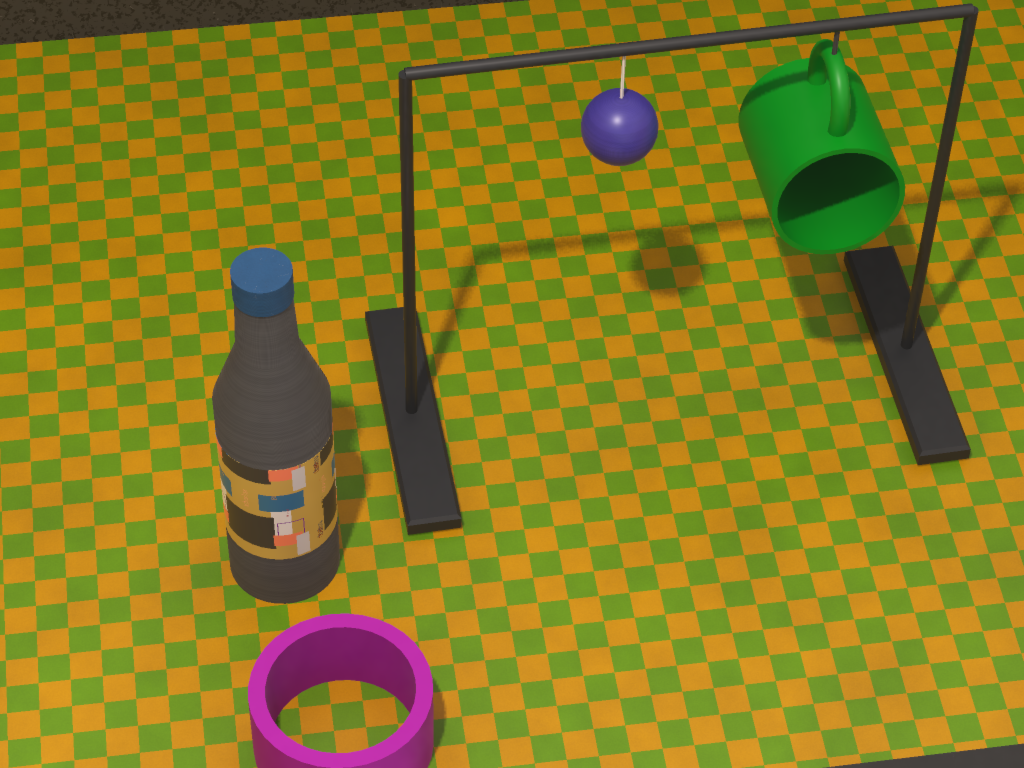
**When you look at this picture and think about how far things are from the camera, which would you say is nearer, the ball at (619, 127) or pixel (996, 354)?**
The ball at (619, 127).

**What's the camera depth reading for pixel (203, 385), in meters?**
Roughly 1.5m.

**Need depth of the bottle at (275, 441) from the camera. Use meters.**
I'd say 1.3m.

